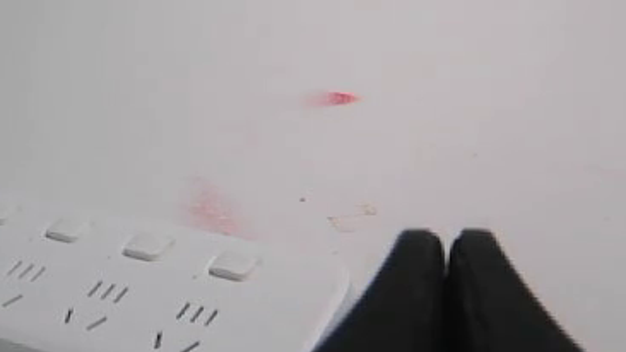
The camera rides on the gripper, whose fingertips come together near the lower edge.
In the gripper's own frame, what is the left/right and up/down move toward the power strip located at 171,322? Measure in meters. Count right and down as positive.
-0.097, 0.113

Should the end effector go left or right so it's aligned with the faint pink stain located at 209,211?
left

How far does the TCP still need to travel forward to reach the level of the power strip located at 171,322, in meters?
0.165

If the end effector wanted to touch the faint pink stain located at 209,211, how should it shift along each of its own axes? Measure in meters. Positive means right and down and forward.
-0.107, 0.120, 0.264

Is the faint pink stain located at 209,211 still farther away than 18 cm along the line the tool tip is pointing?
yes

